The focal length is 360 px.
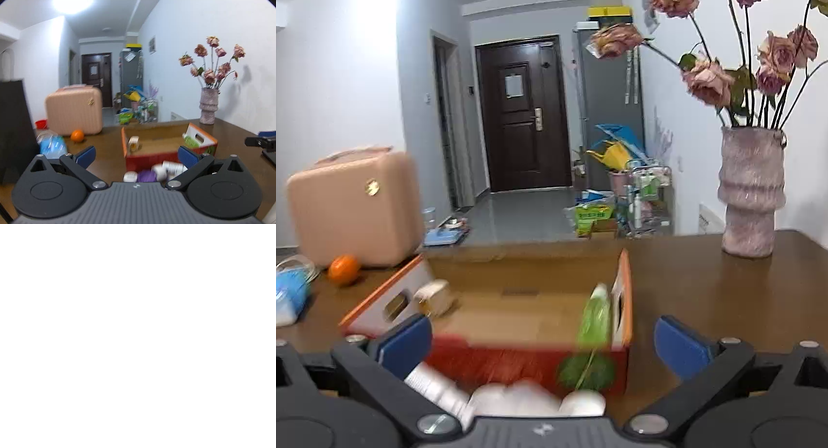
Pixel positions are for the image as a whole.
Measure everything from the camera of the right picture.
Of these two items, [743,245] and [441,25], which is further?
[441,25]

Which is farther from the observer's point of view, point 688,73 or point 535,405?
point 688,73

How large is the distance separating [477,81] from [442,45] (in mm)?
1064

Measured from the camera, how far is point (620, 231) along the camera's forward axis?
7.901 ft

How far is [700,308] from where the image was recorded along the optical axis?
1.559 ft

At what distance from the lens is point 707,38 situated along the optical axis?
122.6 centimetres

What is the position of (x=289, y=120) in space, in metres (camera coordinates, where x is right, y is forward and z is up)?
(-2.531, 2.721, 1.029)

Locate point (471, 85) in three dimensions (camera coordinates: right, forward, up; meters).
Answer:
(-1.077, 4.554, 1.868)

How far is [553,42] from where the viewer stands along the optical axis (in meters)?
4.479

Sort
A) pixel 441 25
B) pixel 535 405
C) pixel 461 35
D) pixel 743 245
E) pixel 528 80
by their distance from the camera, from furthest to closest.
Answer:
pixel 528 80 → pixel 461 35 → pixel 441 25 → pixel 743 245 → pixel 535 405

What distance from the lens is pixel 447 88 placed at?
3911 millimetres

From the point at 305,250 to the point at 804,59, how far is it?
107.1 centimetres

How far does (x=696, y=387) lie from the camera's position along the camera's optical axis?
0.067 metres

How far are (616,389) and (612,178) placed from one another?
2.708 metres

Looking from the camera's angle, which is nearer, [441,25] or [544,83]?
[441,25]

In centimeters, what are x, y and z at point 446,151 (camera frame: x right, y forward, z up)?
(-118.2, 390.5, 83.1)

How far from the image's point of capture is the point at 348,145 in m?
2.772

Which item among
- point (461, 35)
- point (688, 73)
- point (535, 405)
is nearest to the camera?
point (535, 405)

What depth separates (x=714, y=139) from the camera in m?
1.366

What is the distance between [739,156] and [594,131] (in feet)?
8.594

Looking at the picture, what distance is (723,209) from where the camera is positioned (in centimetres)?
132.2

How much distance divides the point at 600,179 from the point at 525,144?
1978 millimetres

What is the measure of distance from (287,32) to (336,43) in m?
0.758
